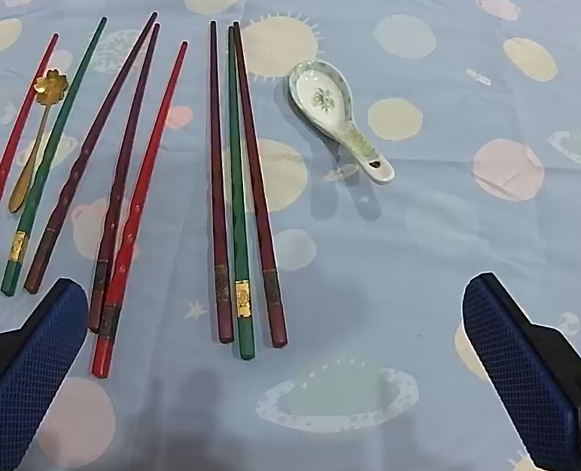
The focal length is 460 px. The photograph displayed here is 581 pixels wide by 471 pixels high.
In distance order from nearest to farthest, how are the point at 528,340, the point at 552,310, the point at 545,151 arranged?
the point at 528,340, the point at 552,310, the point at 545,151

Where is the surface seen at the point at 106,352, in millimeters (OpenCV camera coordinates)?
(-92, 63, 221)

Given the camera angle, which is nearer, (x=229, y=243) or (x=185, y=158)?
(x=229, y=243)

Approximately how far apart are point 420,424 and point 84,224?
21.2 cm

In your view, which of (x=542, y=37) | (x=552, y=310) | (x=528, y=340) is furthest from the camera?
(x=542, y=37)

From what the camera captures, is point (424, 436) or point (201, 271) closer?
point (424, 436)

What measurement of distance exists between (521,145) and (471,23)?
0.122 metres

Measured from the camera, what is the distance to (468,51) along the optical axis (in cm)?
30.9

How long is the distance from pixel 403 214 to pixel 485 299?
6.20 inches

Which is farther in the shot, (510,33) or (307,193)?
(510,33)

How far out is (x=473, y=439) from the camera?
201 millimetres

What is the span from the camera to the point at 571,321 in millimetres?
223

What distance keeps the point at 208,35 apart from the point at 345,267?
205mm

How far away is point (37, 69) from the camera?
0.313 metres

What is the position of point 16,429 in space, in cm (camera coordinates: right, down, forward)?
(-5.1, 4.0, 7.3)

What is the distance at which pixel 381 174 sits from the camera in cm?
26.1

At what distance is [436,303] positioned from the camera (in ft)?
0.762

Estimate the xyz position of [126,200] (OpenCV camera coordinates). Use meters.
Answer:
(-0.096, -0.018, 0.262)

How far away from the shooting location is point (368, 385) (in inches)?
8.51

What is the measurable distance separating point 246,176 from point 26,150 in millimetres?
156

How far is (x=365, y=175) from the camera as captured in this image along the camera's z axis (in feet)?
0.876

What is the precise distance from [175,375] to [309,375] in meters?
0.065

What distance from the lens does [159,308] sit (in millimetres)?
235
